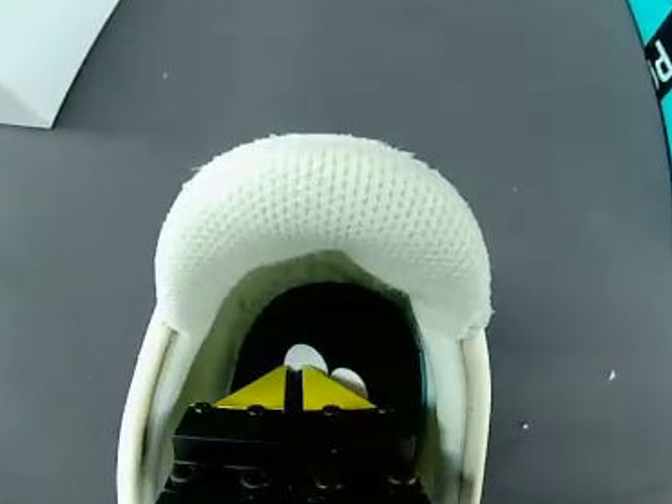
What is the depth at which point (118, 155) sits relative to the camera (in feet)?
0.504

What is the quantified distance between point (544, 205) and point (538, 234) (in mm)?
16

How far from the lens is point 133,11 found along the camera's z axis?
169mm

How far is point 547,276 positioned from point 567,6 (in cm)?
20.9

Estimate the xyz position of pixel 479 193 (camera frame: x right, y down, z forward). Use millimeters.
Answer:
(66, -26, 166)

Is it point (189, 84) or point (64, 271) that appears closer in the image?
point (64, 271)

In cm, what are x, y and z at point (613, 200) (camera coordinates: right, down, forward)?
(15.9, -2.6, 17.5)

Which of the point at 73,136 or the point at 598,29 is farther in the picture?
the point at 598,29

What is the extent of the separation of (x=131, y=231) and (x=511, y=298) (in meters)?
0.170

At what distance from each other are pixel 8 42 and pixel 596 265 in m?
0.300

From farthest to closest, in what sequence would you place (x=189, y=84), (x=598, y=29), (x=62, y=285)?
(x=598, y=29), (x=189, y=84), (x=62, y=285)

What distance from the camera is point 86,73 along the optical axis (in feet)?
0.524

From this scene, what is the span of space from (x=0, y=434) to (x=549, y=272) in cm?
28.6

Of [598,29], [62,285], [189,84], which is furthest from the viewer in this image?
[598,29]

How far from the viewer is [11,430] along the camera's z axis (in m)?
0.124

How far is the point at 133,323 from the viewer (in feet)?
0.466

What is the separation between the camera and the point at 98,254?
0.476 ft

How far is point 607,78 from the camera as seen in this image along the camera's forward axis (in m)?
0.193

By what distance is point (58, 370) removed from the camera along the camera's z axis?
0.134 metres

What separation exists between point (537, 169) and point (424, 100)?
6.7 cm

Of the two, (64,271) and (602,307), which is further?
(602,307)

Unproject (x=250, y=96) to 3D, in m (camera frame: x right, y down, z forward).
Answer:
(-0.039, -0.072, 0.164)

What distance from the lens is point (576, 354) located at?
0.157 m
